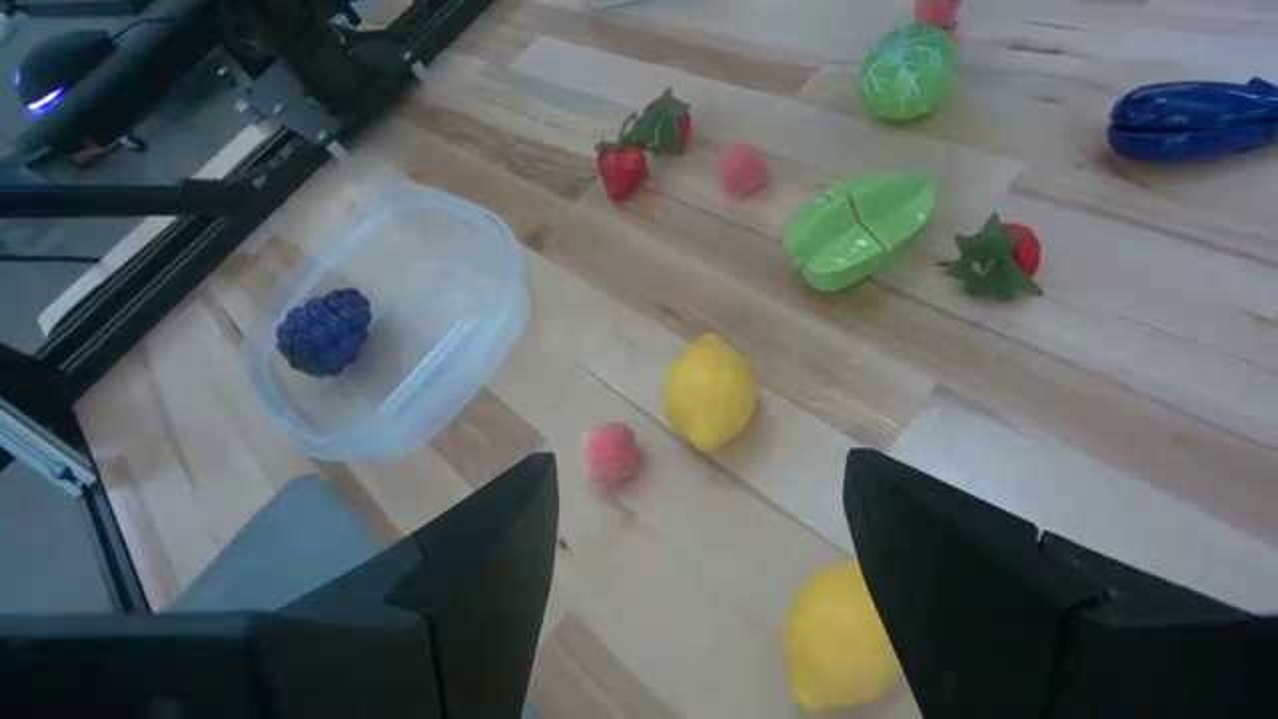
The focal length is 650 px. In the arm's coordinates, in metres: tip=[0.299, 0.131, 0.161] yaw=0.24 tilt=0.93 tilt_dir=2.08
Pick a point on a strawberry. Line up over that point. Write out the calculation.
Strawberry: at (620, 158)
Going straight down, the gripper lands at: (811, 615)
Error right in the image ≈ -0.085 m
Error up in the image ≈ 0.275 m
Image right, in the arm's axes = (cos(yaw), sin(yaw)) = (cos(0.24), sin(0.24)) = (0.971, 0.238)
Image up, in the arm's axes = (-sin(yaw), cos(yaw)) = (-0.238, 0.971)
Move = error right · image right + error up · image up = -0.085 · (0.971, 0.238) + 0.275 · (-0.238, 0.971) = (-0.148, 0.247) m
Target = tip + move = (0.299, 0.131) + (-0.148, 0.247) = (0.151, 0.378) m
Distance to move = √((-0.148)² + 0.247²) = 0.288 m
Lined up before the move (within 0.02 m)? 0.288 ≥ 0.02, so no
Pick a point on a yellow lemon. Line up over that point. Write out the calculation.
Yellow lemon: at (707, 396)
Going straight down, the gripper lands at: (811, 615)
Error right in the image ≈ -0.034 m
Error up in the image ≈ 0.093 m
Image right, in the arm's axes = (cos(yaw), sin(yaw)) = (cos(0.24), sin(0.24)) = (0.971, 0.238)
Image up, in the arm's axes = (-sin(yaw), cos(yaw)) = (-0.238, 0.971)
Move = error right · image right + error up · image up = -0.034 · (0.971, 0.238) + 0.093 · (-0.238, 0.971) = (-0.055, 0.082) m
Target = tip + move = (0.299, 0.131) + (-0.055, 0.082) = (0.244, 0.213) m
Distance to move = √((-0.055)² + 0.082²) = 0.099 m
Lined up before the move (within 0.02 m)? 0.099 ≥ 0.02, so no
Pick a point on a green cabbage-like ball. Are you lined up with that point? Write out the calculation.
Green cabbage-like ball: at (907, 68)
Going straight down, the gripper lands at: (811, 615)
Error right in the image ≈ 0.084 m
Error up in the image ≈ 0.267 m
Image right, in the arm's axes = (cos(yaw), sin(yaw)) = (cos(0.24), sin(0.24)) = (0.971, 0.238)
Image up, in the arm's axes = (-sin(yaw), cos(yaw)) = (-0.238, 0.971)
Move = error right · image right + error up · image up = 0.084 · (0.971, 0.238) + 0.267 · (-0.238, 0.971) = (0.018, 0.279) m
Target = tip + move = (0.299, 0.131) + (0.018, 0.279) = (0.317, 0.410) m
Distance to move = √(0.018² + 0.279²) = 0.280 m
Lined up (within 0.02 m)? 0.280 ≥ 0.02, so no
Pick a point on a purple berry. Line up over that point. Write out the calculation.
Purple berry: at (322, 332)
Going straight down, the gripper lands at: (811, 615)
Error right in the image ≈ -0.272 m
Error up in the image ≈ 0.177 m
Image right, in the arm's axes = (cos(yaw), sin(yaw)) = (cos(0.24), sin(0.24)) = (0.971, 0.238)
Image up, in the arm's axes = (-sin(yaw), cos(yaw)) = (-0.238, 0.971)
Move = error right · image right + error up · image up = -0.272 · (0.971, 0.238) + 0.177 · (-0.238, 0.971) = (-0.306, 0.107) m
Target = tip + move = (0.299, 0.131) + (-0.306, 0.107) = (-0.007, 0.238) m
Distance to move = √((-0.306)² + 0.107²) = 0.324 m
Lined up before the move (within 0.02 m)? 0.324 ≥ 0.02, so no
